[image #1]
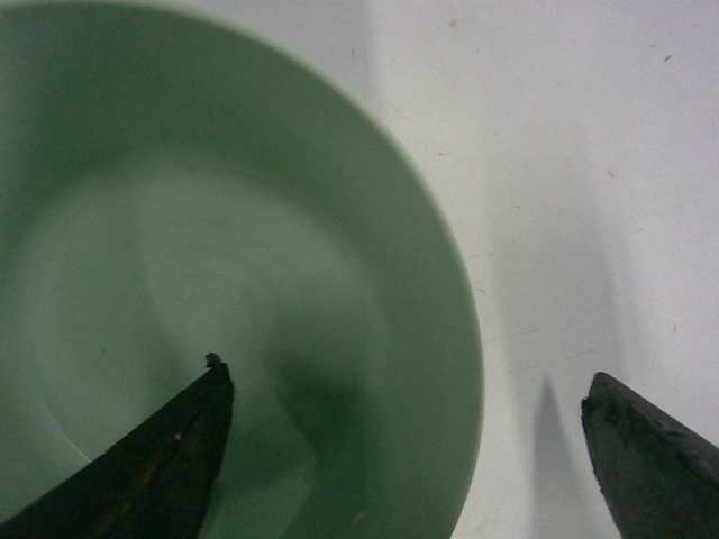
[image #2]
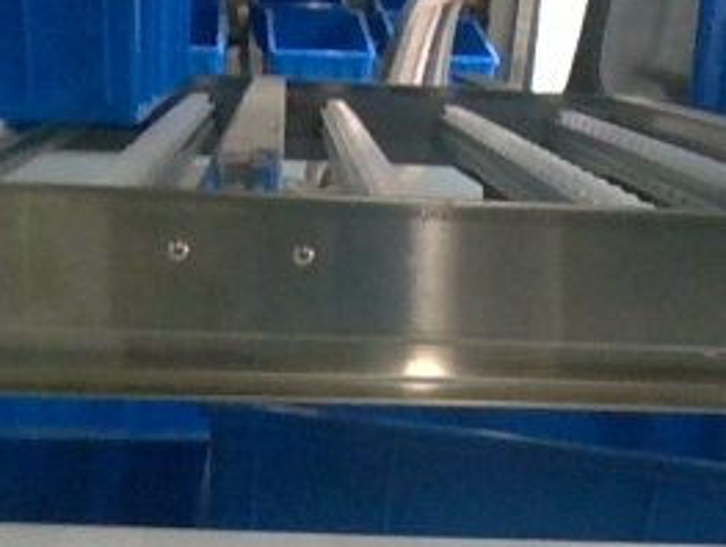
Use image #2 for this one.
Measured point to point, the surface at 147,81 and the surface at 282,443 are 395 millimetres apart.
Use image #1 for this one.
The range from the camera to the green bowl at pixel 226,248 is 111 millimetres.
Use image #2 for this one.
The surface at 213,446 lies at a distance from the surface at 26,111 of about 357 millimetres.
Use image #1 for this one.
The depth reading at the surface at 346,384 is 111 millimetres.
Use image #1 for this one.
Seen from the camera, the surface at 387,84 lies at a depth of 123 millimetres.
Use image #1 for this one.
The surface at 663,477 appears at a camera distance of 76 millimetres.
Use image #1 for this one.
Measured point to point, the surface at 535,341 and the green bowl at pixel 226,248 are 83 millimetres apart.
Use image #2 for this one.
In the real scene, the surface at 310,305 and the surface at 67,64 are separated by 543 millimetres, point to point.
